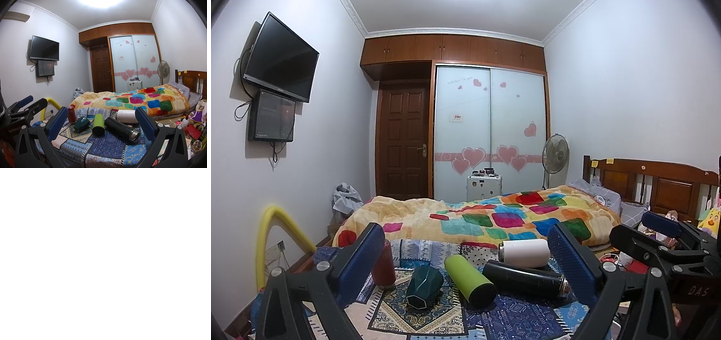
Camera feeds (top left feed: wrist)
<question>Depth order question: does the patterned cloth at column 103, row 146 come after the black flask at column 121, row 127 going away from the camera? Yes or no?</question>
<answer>No.</answer>
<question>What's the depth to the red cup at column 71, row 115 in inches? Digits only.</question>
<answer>18.6</answer>
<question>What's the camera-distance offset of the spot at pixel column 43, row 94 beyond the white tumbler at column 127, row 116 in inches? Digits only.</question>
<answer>30.1</answer>
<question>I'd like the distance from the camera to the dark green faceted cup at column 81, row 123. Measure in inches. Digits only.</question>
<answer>16.0</answer>
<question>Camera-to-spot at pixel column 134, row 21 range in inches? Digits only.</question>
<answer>69.2</answer>
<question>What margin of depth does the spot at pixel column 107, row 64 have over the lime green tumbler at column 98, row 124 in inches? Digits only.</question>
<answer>98.8</answer>
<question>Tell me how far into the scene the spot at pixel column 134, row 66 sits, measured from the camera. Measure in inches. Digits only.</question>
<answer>81.6</answer>
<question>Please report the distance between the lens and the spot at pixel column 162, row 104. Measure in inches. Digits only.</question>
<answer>25.7</answer>
